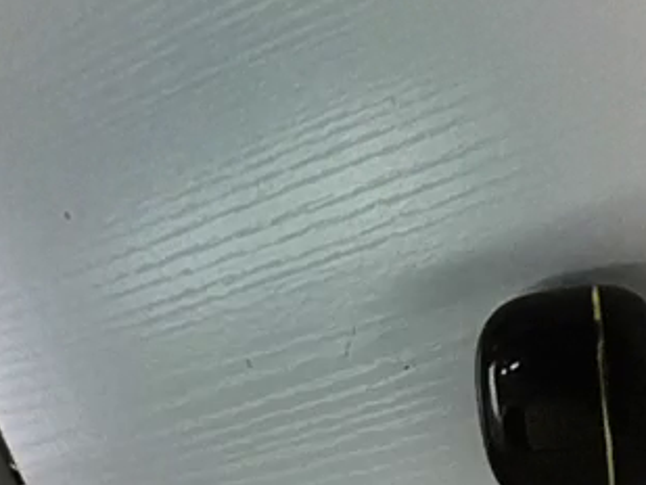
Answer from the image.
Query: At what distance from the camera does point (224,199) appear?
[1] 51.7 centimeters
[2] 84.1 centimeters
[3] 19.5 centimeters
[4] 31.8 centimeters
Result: 3
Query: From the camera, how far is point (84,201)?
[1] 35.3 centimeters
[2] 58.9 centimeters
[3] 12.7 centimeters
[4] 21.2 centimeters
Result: 4
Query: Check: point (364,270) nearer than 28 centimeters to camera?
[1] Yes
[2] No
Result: 1
